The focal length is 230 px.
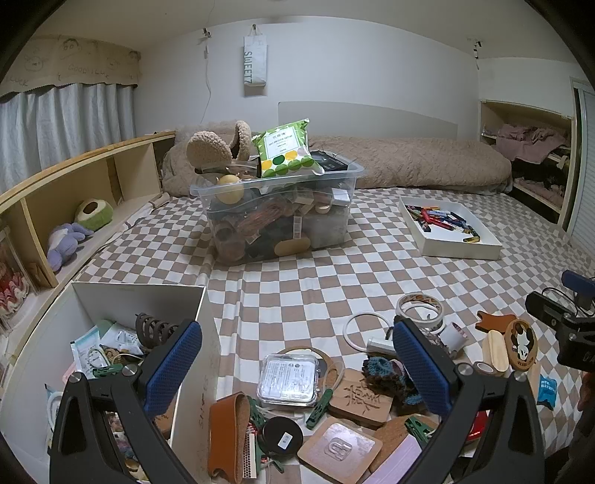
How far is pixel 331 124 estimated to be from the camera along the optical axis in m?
1.087

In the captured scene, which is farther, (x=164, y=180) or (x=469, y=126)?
(x=469, y=126)

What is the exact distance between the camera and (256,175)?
1.406 ft

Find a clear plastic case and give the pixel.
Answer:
(288, 379)

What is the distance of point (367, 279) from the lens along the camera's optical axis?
44.6 cm

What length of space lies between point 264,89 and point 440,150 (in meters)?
0.982

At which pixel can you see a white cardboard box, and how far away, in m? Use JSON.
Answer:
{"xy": [148, 298], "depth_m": 0.265}

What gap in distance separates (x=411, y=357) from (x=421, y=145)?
1199mm

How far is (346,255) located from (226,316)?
30.2 cm

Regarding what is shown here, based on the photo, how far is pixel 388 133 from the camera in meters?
1.105

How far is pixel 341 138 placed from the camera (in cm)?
102.8

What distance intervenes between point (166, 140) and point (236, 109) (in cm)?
40.8

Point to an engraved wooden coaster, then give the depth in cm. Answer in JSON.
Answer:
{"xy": [360, 398], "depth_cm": 22.5}

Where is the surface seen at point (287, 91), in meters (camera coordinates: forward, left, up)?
(0.987, 0.040, 0.872)

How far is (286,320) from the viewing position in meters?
0.367

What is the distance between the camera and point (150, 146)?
78.6 centimetres

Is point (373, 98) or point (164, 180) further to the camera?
point (373, 98)

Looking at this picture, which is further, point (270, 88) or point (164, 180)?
point (270, 88)

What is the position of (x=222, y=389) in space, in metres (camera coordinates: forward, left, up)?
(0.253, 0.096, -0.176)

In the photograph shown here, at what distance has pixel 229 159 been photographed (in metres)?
0.413

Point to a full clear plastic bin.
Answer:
[279, 223]
